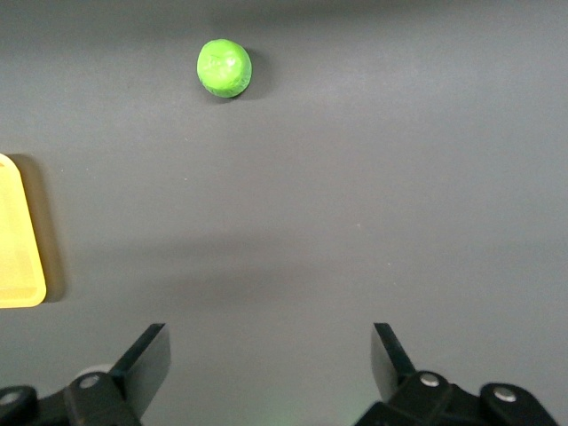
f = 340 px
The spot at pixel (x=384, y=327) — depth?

About 13.9cm.

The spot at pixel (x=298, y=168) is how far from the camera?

About 54.1cm.

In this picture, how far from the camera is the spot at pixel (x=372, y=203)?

About 55.0cm.

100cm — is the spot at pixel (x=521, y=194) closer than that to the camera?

Yes.

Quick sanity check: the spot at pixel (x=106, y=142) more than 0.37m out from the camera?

Yes.

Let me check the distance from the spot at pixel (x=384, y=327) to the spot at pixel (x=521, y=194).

About 52.5cm.

